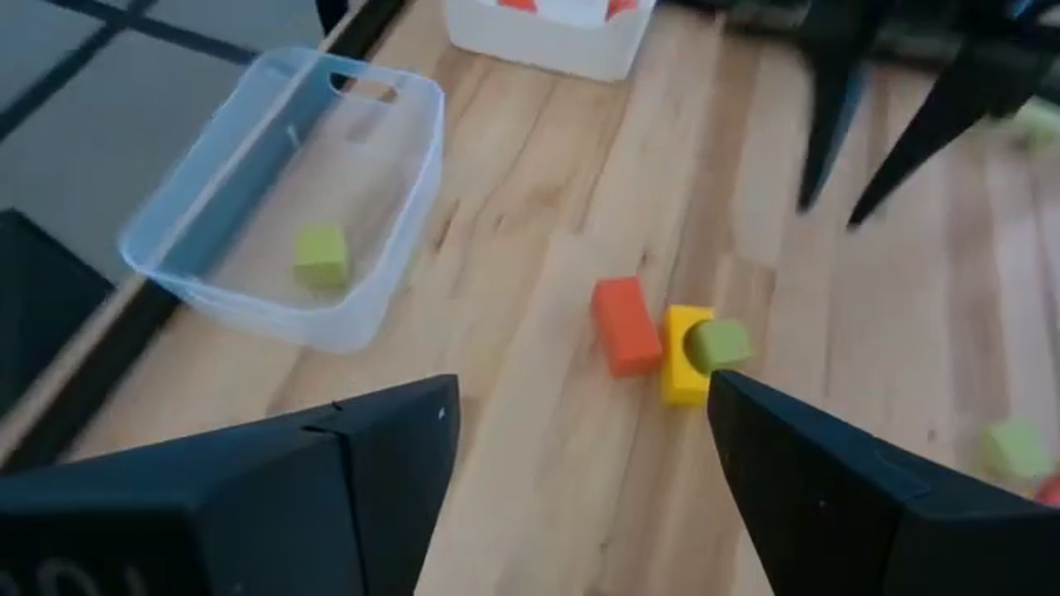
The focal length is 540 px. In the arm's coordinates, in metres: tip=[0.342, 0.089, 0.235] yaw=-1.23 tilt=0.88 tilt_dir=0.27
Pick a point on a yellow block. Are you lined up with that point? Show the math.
Yellow block: pixel (686, 383)
Spot straight below the gripper: (519, 541)
Offset right in the image ≈ 0.103 m
Offset up in the image ≈ 0.091 m
Image right, in the arm's axes = (cos(yaw), sin(yaw)) = (cos(-1.23), sin(-1.23)) = (0.334, -0.942)
Image up, in the arm's axes = (-sin(yaw), cos(yaw)) = (0.942, 0.334)
Move = offset right × image right + offset up × image up = 0.103 × (0.334, -0.942) + 0.091 × (0.942, 0.334) = (0.120, -0.067) m
New position = tip + move = (0.342, 0.089) + (0.120, -0.067) = (0.462, 0.022) m
Distance to move = √(0.120² + (-0.067)²) = 0.137 m
Lined up (within 0.02 m)? 0.137 ≥ 0.02, so no
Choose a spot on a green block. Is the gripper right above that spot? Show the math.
Green block: pixel (1017, 461)
Spot straight below the gripper: (519, 541)
Offset right in the image ≈ 0.322 m
Offset up in the image ≈ 0.047 m
Image right, in the arm's axes = (cos(yaw), sin(yaw)) = (cos(-1.23), sin(-1.23)) = (0.334, -0.942)
Image up, in the arm's axes = (-sin(yaw), cos(yaw)) = (0.942, 0.334)
Move = offset right × image right + offset up × image up = 0.322 × (0.334, -0.942) + 0.047 × (0.942, 0.334) = (0.152, -0.288) m
New position = tip + move = (0.342, 0.089) + (0.152, -0.288) = (0.494, -0.199) m
Distance to move = √(0.152² + (-0.288)²) = 0.326 m
Lined up (within 0.02 m)? 0.326 ≥ 0.02, so no
